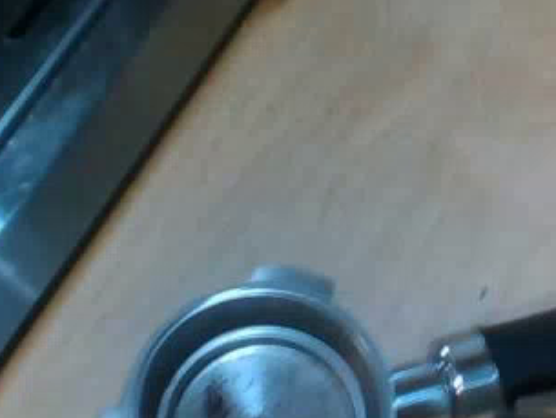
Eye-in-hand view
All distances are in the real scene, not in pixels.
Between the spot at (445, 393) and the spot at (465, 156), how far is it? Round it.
9 centimetres
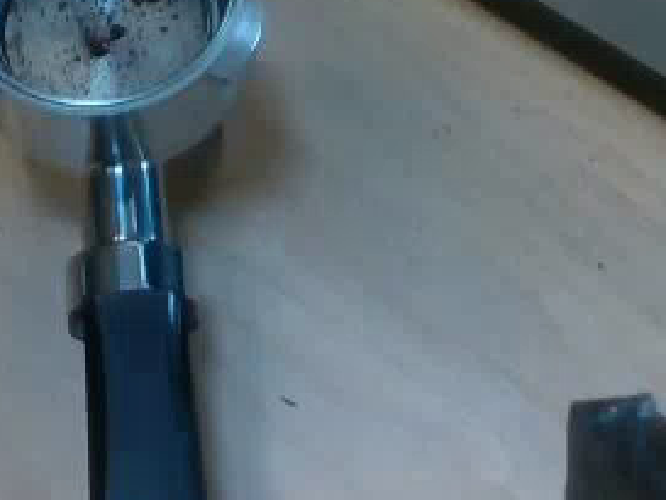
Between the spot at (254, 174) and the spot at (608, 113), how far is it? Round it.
8 centimetres
